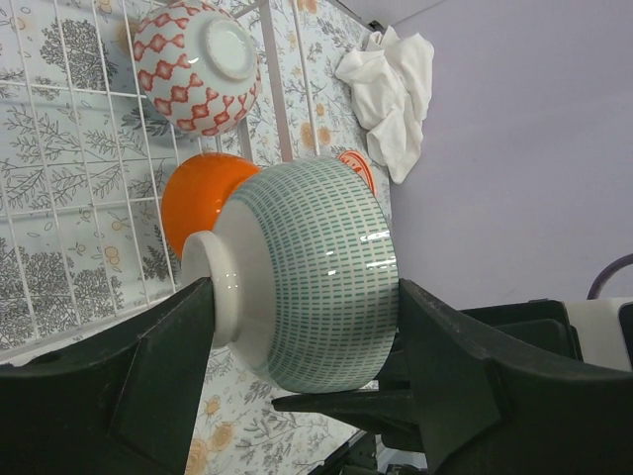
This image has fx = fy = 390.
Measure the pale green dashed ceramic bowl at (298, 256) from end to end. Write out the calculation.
True size ≈ 9.4 cm
Edge pixels: (252, 177), (347, 389)
Size in pixels = √((347 - 252)² + (389 - 177)²) = 232 px
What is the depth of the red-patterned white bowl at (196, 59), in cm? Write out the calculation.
True size ≈ 10.1 cm
Edge pixels: (140, 85), (256, 50)
Size in pixels = √((256 - 140)² + (85 - 50)²) = 121 px
Distance = focal length × true size / size in pixels = 390 × 10.1 / 121 = 32.6 cm
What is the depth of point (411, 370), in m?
0.127
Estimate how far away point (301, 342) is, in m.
0.139
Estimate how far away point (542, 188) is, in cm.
64.0
